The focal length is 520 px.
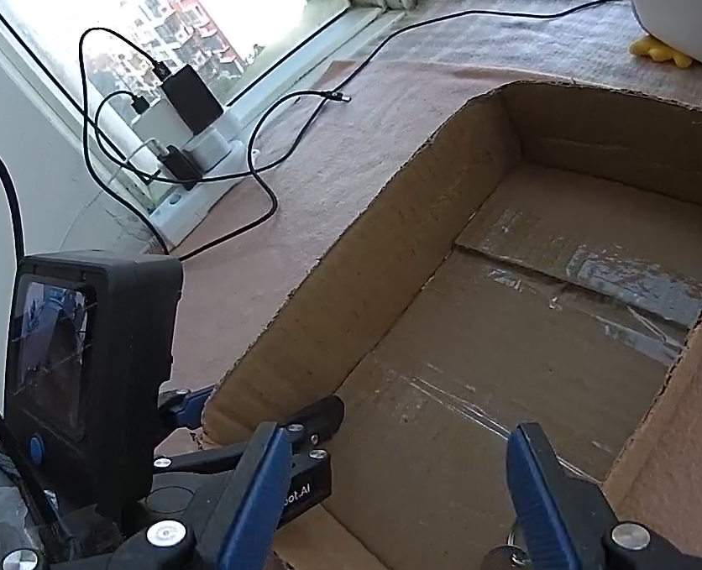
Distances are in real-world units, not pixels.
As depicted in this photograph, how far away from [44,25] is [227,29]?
0.22 metres

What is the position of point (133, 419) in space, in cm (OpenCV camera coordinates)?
(-6.8, 4.1, 14.7)

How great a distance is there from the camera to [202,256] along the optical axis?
1.496ft

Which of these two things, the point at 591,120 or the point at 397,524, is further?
the point at 591,120

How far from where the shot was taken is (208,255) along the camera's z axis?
1.485 ft

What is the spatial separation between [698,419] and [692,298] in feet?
0.19

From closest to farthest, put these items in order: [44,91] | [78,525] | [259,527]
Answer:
1. [259,527]
2. [78,525]
3. [44,91]

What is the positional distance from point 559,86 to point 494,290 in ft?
0.39

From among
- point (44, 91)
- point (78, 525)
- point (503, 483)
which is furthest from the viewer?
point (44, 91)

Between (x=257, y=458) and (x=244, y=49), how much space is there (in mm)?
580

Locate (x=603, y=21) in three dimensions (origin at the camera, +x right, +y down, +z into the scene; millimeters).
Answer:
(228, -249, 397)

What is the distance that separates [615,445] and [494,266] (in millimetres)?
124

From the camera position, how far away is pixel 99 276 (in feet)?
0.47

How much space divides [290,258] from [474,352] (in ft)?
0.58

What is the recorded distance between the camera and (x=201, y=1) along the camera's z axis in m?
0.52

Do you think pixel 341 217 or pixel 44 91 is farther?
pixel 44 91

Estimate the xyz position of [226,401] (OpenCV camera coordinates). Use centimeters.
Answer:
(-6.2, 5.7, 24.6)

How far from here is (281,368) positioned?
262 mm

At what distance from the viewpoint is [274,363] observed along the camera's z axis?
25.9cm

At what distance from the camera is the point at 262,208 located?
1.489 ft

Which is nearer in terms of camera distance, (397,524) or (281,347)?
(397,524)

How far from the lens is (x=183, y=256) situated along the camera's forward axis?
47.8 cm

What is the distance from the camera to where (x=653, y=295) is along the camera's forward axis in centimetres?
21.8
